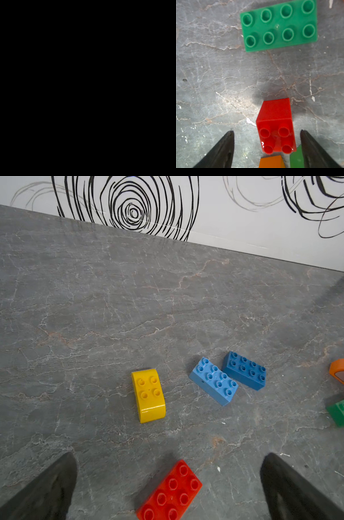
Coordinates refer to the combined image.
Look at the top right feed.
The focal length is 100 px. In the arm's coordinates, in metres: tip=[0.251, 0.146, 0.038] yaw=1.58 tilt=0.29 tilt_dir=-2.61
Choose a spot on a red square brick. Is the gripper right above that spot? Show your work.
Red square brick: at (275, 114)
Going straight down, the gripper lands at: (268, 136)
Gap right in the image ≈ 0.006 m
Gap up in the image ≈ 0.021 m
Image right, in the arm's axes = (cos(yaw), sin(yaw)) = (cos(1.58), sin(1.58)) = (-0.009, 1.000)
Image up, in the arm's axes = (-sin(yaw), cos(yaw)) = (-1.000, -0.009)
Move = gap right * image right + gap up * image up = 0.006 * (-0.009, 1.000) + 0.021 * (-1.000, -0.009) = (-0.021, 0.006) m
New position = tip + move = (0.251, 0.146) + (-0.021, 0.006) = (0.230, 0.152) m
Length of the move = sqrt((-0.021)^2 + 0.006^2) = 0.022 m
Lined up (within 0.02 m)? 0.022 >= 0.02, so no
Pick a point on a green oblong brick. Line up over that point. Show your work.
Green oblong brick: at (279, 23)
Going straight down, the gripper lands at: (268, 136)
Gap right in the image ≈ 0.007 m
Gap up in the image ≈ 0.096 m
Image right, in the arm's axes = (cos(yaw), sin(yaw)) = (cos(1.58), sin(1.58)) = (-0.009, 1.000)
Image up, in the arm's axes = (-sin(yaw), cos(yaw)) = (-1.000, -0.009)
Move = gap right * image right + gap up * image up = 0.007 * (-0.009, 1.000) + 0.096 * (-1.000, -0.009) = (-0.096, 0.006) m
New position = tip + move = (0.251, 0.146) + (-0.096, 0.006) = (0.155, 0.152) m
Length of the move = sqrt((-0.096)^2 + 0.006^2) = 0.096 m
Lined up before the move (within 0.02 m)? 0.096 >= 0.02, so no
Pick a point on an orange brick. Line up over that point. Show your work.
Orange brick: at (271, 161)
Going straight down, the gripper lands at: (268, 136)
Gap right in the image ≈ 0.001 m
Gap up in the image ≈ -0.060 m
Image right, in the arm's axes = (cos(yaw), sin(yaw)) = (cos(1.58), sin(1.58)) = (-0.009, 1.000)
Image up, in the arm's axes = (-sin(yaw), cos(yaw)) = (-1.000, -0.009)
Move = gap right * image right + gap up * image up = 0.001 * (-0.009, 1.000) + (-0.060) * (-1.000, -0.009) = (0.060, 0.002) m
New position = tip + move = (0.251, 0.146) + (0.060, 0.002) = (0.311, 0.148) m
Length of the move = sqrt(0.060^2 + 0.002^2) = 0.060 m
Lined up before the move (within 0.02 m)? 0.060 >= 0.02, so no
